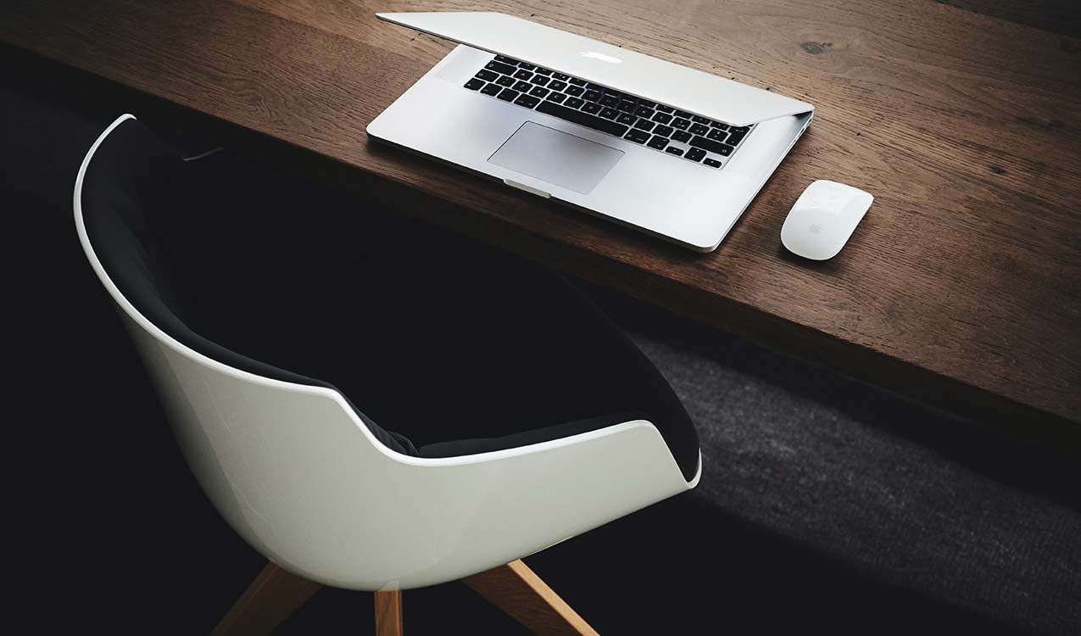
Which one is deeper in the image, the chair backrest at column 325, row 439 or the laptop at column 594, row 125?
The laptop
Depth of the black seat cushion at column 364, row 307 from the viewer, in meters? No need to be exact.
1.70 m
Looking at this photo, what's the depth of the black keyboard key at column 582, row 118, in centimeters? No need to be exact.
157 cm
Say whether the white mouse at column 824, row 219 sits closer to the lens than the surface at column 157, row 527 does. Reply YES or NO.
YES
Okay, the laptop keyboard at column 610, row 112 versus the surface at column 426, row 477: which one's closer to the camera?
The surface at column 426, row 477
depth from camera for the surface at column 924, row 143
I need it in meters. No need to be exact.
1.57 m
